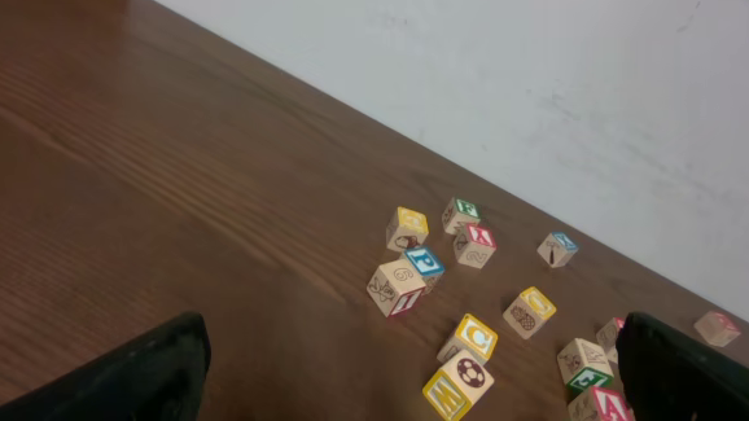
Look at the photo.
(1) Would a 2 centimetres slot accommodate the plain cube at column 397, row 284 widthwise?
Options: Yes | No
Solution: No
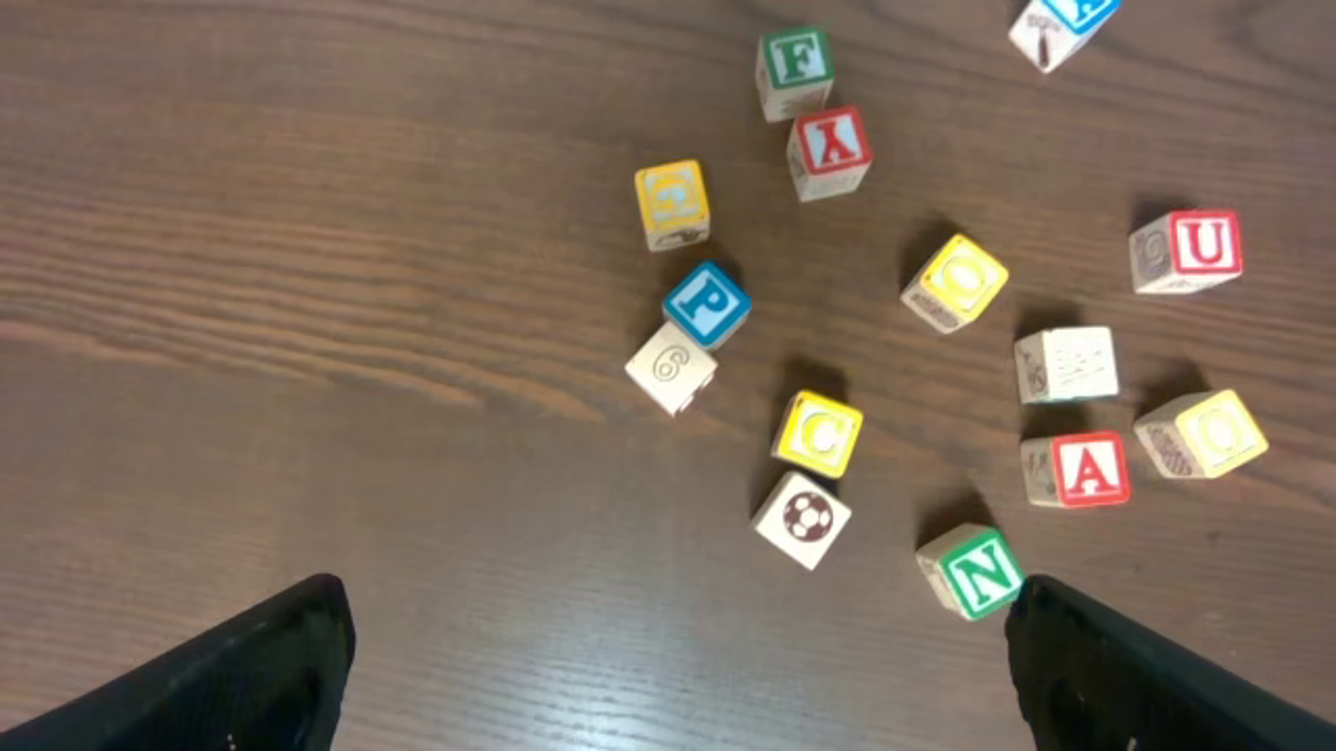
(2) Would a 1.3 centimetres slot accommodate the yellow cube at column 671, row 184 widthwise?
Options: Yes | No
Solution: No
